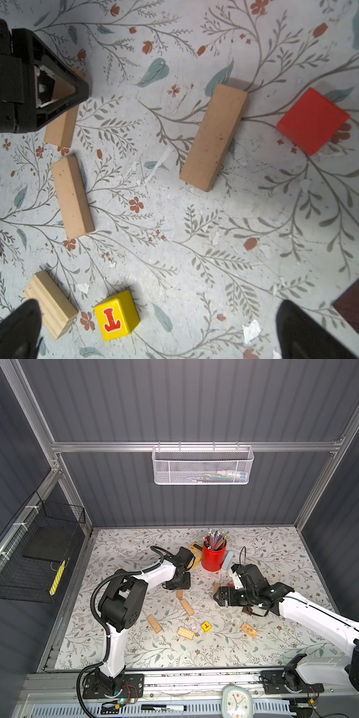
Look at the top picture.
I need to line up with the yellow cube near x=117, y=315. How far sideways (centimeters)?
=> 3.5 cm left, more or less.
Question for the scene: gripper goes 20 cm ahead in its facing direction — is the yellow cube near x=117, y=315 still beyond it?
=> nope
